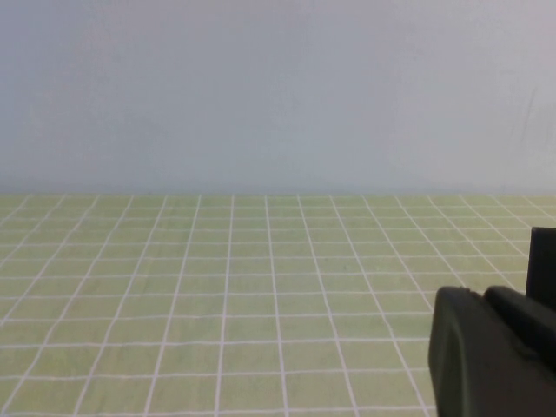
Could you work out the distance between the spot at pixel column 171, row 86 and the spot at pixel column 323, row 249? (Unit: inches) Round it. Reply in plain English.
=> The distance of the spot at pixel column 171, row 86 from the spot at pixel column 323, row 249 is about 12 inches.
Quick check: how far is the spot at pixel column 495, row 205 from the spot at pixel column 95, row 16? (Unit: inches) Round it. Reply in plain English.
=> The spot at pixel column 495, row 205 and the spot at pixel column 95, row 16 are 24 inches apart.
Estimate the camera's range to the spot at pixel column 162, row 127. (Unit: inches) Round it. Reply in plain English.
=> Measured from the camera, the spot at pixel column 162, row 127 is 30 inches away.
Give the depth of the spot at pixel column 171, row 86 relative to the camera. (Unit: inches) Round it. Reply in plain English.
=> The camera depth at the spot at pixel column 171, row 86 is 29 inches.
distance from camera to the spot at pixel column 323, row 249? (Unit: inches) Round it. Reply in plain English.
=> The spot at pixel column 323, row 249 sits 25 inches from the camera.
